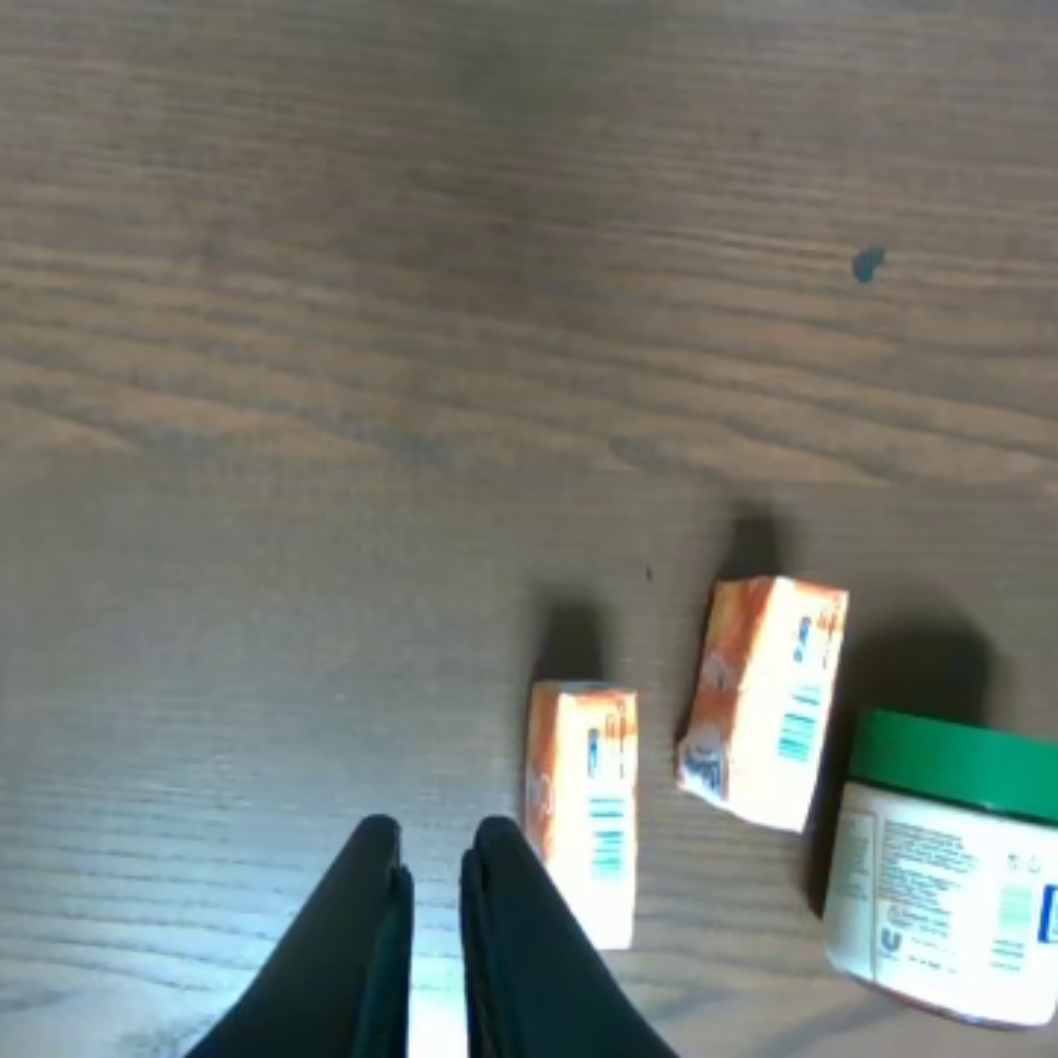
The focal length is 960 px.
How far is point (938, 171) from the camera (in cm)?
36.5
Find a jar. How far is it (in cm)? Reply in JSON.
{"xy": [953, 853], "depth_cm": 27.8}
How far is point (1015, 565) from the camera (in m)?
0.353
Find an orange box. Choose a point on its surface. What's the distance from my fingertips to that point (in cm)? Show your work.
Where the fingertips would meet: at (417, 868), depth: about 9.5 cm
Orange box: at (750, 747), depth: about 28.7 cm
Ahead = object depth - fingertip depth = 28.7 - 9.5 = 19.2 cm
Right of the fingertips: about 9.8 cm
Down from the fingertips: about 3.2 cm
Straight-line distance = sqrt(ahead^2 + right^2 + down^2) = sqrt(19.2^2 + 9.8^2 + 3.2^2) = 21.8 cm
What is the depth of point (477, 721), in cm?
33.1
